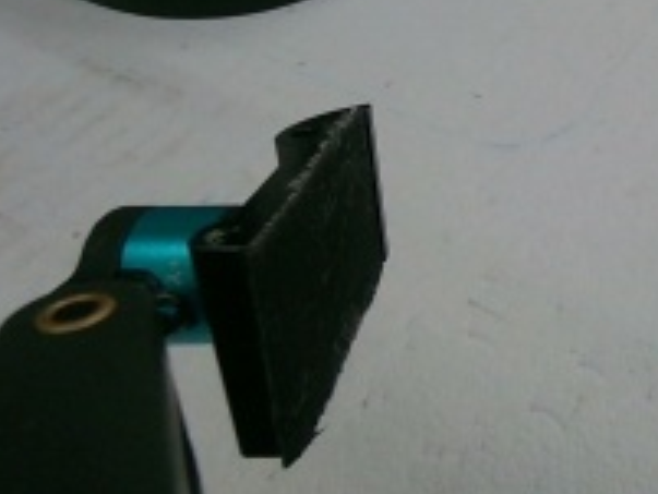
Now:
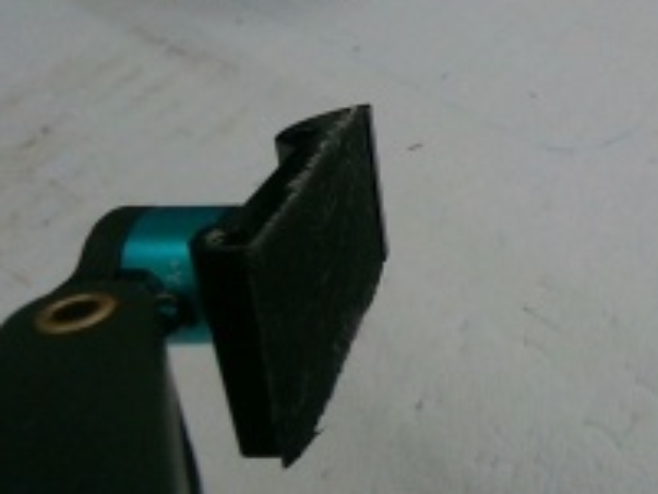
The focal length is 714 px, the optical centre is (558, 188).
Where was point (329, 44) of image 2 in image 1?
[274, 61]
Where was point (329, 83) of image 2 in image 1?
[274, 99]
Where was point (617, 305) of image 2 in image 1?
[562, 292]
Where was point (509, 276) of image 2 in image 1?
[454, 272]
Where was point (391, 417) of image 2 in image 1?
[337, 416]
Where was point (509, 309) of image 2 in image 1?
[454, 303]
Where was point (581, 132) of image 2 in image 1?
[525, 128]
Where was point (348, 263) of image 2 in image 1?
on the gripper
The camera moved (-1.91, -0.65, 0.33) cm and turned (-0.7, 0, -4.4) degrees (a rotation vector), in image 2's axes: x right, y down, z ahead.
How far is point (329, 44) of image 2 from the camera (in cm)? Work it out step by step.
Match in image 1: (274, 61)
Lens distortion: small
With the camera's turn undone = (274, 61) rotated by (0.7, 0, 4.4) degrees = (284, 30)
Disparity in x = 284 - 329 = -45 px
Pixels from centre = 284 - 558 = -274 px
Depth = (focal length * move right - pixels from centre * move ahead) / disparity = (714 * (-1.91) - (-274) * 0.33) / (-45) = (-1363.74 - (-90.42)) / (-45) = -1273.32 / (-45) = 28.3 cm
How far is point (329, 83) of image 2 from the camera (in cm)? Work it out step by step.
Match in image 1: (274, 99)
Lens distortion: small
With the camera's turn undone = (274, 99) rotated by (0.7, 0, 4.4) degrees = (282, 69)
Disparity in x = 282 - 329 = -47 px
Pixels from centre = 282 - 558 = -276 px
Depth = (focal length * move right - pixels from centre * move ahead) / disparity = (714 * (-1.91) - (-276) * 0.33) / (-47) = (-1363.74 - (-91.08)) / (-47) = -1272.66 / (-47) = 27.1 cm
